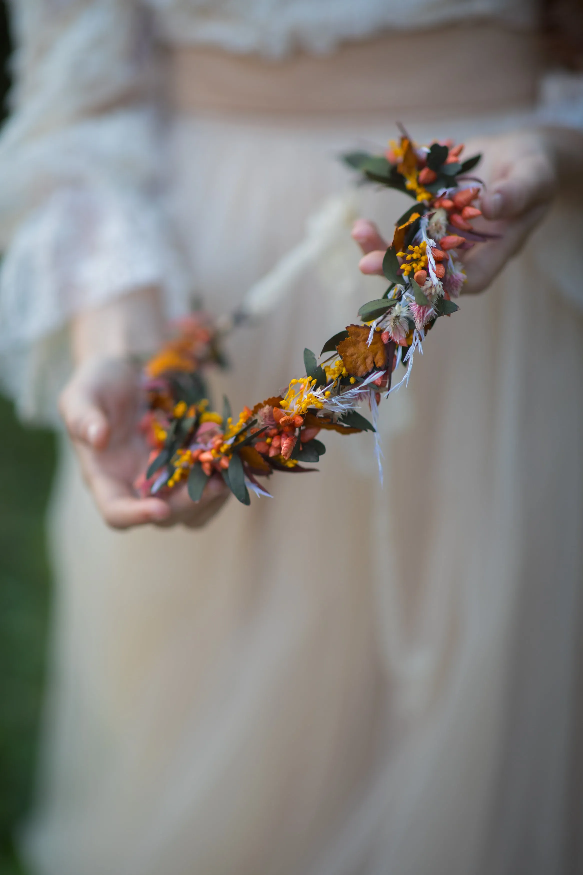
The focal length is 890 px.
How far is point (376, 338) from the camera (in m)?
0.560
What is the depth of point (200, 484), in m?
0.647
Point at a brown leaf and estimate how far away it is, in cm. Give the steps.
Location: (328, 424)
Endpoints: (303, 419), (357, 432)
Apparent size = √((357 − 303)² + (432 − 419)²) = 56 px
Real size ≈ 3.6 cm
Depth = focal length × real size / apparent size = 890 × 3.6 / 56 = 57.2 cm
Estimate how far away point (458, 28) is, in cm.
86.7
